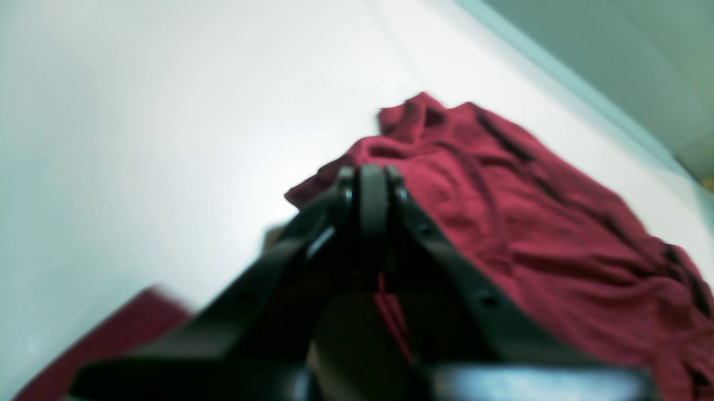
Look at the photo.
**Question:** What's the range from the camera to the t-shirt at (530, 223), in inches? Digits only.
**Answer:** 11.5

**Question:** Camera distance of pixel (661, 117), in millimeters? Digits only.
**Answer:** 522

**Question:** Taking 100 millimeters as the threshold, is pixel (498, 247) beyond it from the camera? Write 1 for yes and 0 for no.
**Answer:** 1

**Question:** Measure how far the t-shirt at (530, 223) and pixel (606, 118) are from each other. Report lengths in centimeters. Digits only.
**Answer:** 35.1

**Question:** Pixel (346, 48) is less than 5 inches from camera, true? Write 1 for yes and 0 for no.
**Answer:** 0

